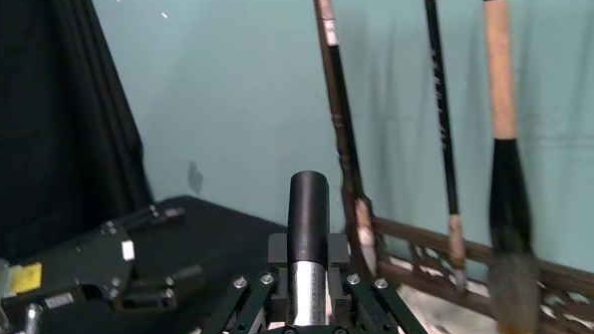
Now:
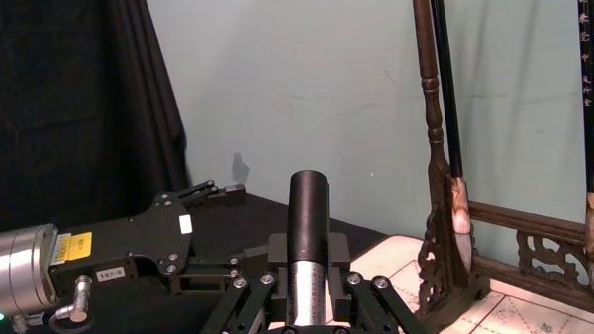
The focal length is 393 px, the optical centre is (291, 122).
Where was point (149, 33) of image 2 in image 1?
[101, 46]
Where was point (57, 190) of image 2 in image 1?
[13, 205]
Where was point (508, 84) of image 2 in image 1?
[414, 109]
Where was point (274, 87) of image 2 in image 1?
[220, 102]
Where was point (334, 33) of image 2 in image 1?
[270, 57]
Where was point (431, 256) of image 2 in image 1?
hidden
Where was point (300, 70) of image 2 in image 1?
[243, 88]
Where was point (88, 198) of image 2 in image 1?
[46, 211]
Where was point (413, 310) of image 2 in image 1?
hidden
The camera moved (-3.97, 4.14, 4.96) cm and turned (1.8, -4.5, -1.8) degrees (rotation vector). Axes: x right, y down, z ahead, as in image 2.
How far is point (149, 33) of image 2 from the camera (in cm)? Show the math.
Same point in image 1: (101, 46)
Lens distortion: small
Corrected for the turn = (101, 46) rotated by (-1.8, 4.5, 1.8) degrees = (141, 56)
Shift in y = 56 - 33 = 23 px
Pixels from centre = 56 - 122 = -66 px
Depth = (focal length · move down - pixels from centre · move ahead) / shift = (393 · 4.14 - (-66) · 4.96) / 23 = (1627.02 - (-327.36)) / 23 = 1954.38 / 23 = 85.0 cm
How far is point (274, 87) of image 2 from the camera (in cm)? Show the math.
Same point in image 1: (220, 102)
Lens distortion: small
Corrected for the turn = (220, 102) rotated by (-1.8, 4.5, 1.8) degrees = (252, 113)
Shift in y = 113 - 87 = 26 px
Pixels from centre = 113 - 122 = -9 px
Depth = (focal length · move down - pixels from centre · move ahead) / shift = (393 · 4.14 - (-9) · 4.96) / 26 = (1627.02 - (-44.64)) / 26 = 1671.66 / 26 = 64.3 cm
